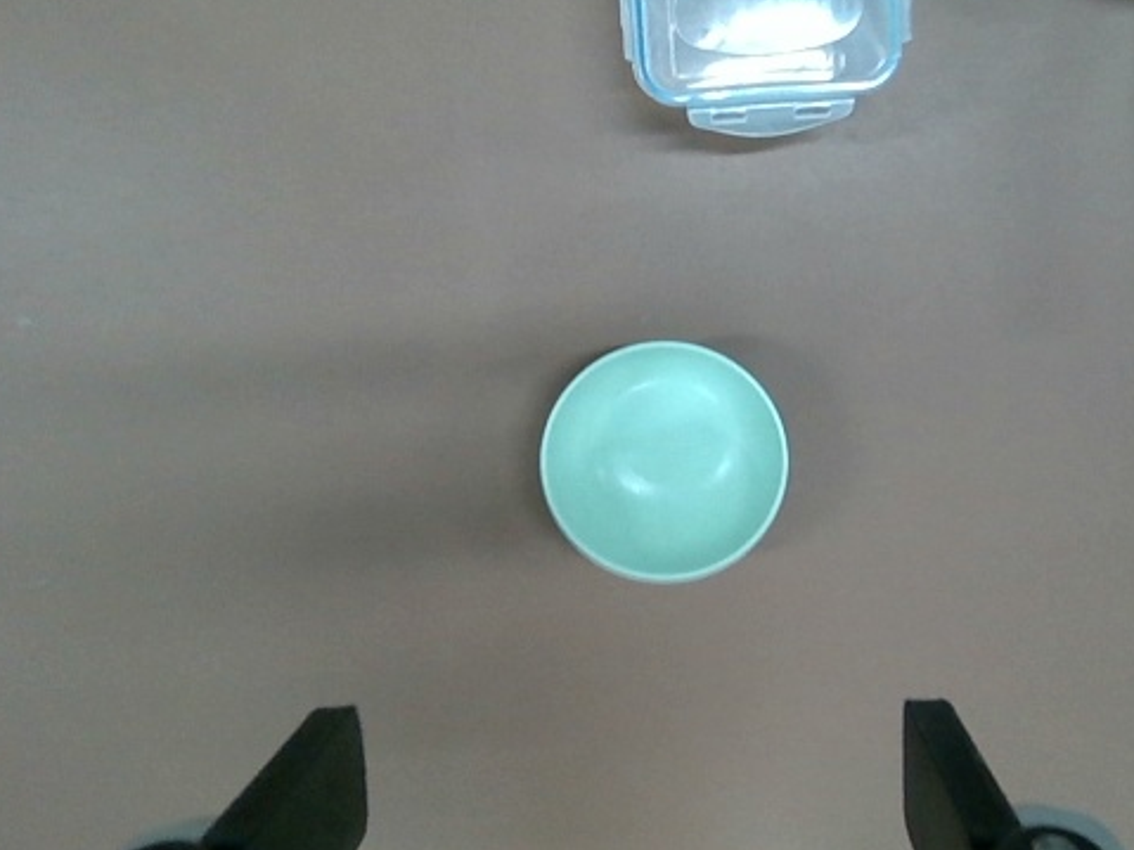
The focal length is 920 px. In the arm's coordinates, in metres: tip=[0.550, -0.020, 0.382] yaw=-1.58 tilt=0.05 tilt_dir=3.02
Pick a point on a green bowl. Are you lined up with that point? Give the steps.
Green bowl: at (666, 451)
Where the gripper would land: (673, 383)
Gap right in the image: about -0.005 m
Gap up in the image: about -0.041 m
Image right, in the arm's axes = (cos(yaw), sin(yaw)) = (cos(-1.58), sin(-1.58)) = (-0.009, -1.000)
Image up, in the arm's axes = (-sin(yaw), cos(yaw)) = (1.000, -0.009)
Move = gap right * image right + gap up * image up = -0.005 * (-0.009, -1.000) + (-0.041) * (1.000, -0.009) = (-0.041, 0.005) m
Goal = tip + move = (0.550, -0.020) + (-0.041, 0.005) = (0.509, -0.015) m
Length of the move = sqrt((-0.041)^2 + 0.005^2) = 0.041 m
Lined up (within 0.02 m)? 0.041 >= 0.02, so no
